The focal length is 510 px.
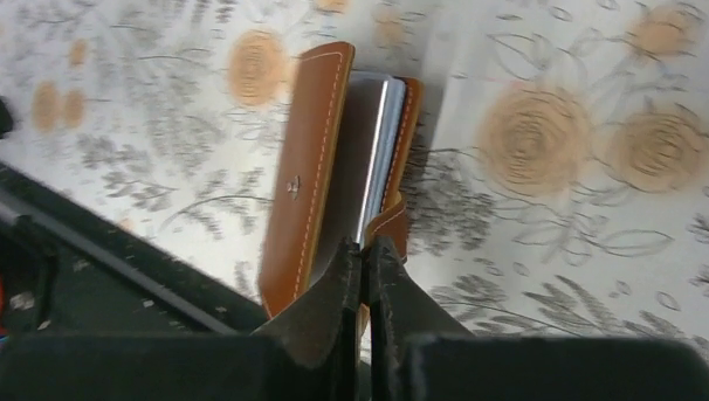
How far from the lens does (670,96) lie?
0.517 feet

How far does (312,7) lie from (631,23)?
0.14m

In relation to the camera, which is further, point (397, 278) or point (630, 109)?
point (630, 109)

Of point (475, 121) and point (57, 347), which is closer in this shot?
point (57, 347)

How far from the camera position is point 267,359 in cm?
3.3

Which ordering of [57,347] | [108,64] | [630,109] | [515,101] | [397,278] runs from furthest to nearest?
[108,64] > [515,101] > [630,109] > [397,278] > [57,347]

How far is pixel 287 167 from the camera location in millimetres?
196

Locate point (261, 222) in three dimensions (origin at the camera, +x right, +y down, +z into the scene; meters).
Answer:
(-0.047, 0.011, 0.257)

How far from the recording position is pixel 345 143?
18.4 centimetres

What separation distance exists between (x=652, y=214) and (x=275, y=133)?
0.17 meters

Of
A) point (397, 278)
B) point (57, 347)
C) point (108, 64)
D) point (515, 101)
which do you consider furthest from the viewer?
point (108, 64)

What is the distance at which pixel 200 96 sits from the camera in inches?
11.11

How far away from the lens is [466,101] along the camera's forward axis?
0.20m

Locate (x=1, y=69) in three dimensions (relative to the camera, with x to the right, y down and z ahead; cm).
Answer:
(-29.2, -10.9, 42.0)

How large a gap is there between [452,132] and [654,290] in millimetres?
90

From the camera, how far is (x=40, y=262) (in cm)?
36.2

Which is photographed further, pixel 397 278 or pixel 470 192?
pixel 470 192

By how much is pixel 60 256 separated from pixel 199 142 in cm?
16.2

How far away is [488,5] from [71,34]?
0.31 metres

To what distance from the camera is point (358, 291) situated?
102mm

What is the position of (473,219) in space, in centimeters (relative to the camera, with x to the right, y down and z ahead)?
(4.6, 0.7, 19.5)

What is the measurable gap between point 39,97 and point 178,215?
18.5 cm

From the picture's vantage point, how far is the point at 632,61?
0.16m
